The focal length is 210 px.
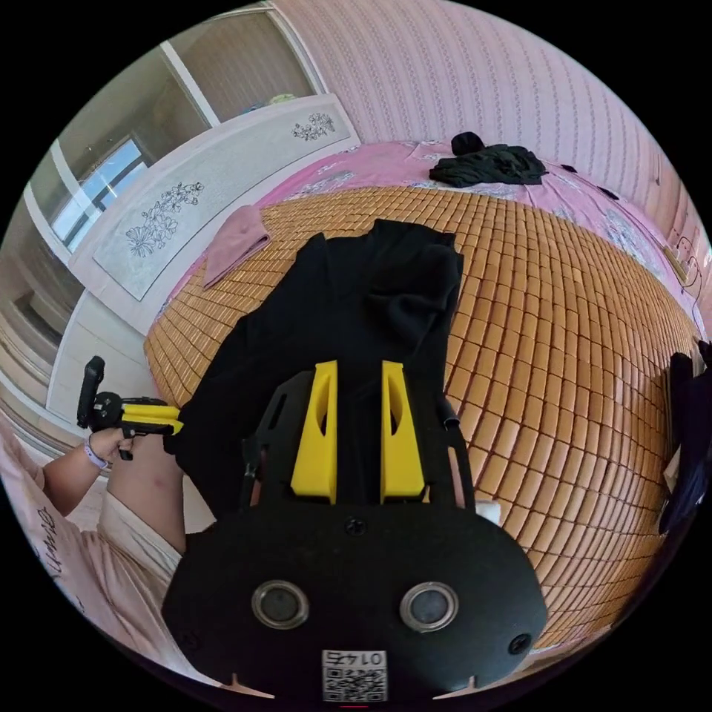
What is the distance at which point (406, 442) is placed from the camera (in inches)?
2.81

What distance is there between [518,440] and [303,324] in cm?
31.0

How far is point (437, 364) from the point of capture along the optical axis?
8.75 inches

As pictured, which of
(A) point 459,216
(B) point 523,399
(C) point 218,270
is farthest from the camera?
(C) point 218,270

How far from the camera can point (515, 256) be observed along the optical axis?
0.860 ft

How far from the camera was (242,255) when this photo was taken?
1.606 feet

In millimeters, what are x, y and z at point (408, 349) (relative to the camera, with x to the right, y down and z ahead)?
(62, -16, 239)

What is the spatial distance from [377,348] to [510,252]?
0.977 ft

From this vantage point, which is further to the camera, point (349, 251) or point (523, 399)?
point (349, 251)

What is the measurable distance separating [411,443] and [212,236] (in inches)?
43.73

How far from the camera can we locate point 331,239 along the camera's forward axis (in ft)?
1.22

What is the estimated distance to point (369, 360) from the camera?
24.4 centimetres

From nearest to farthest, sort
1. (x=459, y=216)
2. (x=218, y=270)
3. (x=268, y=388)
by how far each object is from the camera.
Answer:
(x=268, y=388) → (x=459, y=216) → (x=218, y=270)

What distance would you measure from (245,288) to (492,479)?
21.94 inches

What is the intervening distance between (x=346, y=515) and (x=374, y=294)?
11.18 inches

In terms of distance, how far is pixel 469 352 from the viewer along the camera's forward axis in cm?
22.6

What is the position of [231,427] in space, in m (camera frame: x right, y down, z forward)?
(-0.174, 0.089, 0.252)

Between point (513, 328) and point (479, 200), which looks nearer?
point (513, 328)

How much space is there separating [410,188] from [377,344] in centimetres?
54.1

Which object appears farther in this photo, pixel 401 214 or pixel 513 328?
pixel 401 214

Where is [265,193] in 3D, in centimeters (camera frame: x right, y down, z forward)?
(-46.5, -87.5, 79.3)

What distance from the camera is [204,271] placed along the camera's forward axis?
23.50 inches

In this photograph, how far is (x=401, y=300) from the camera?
0.26 m
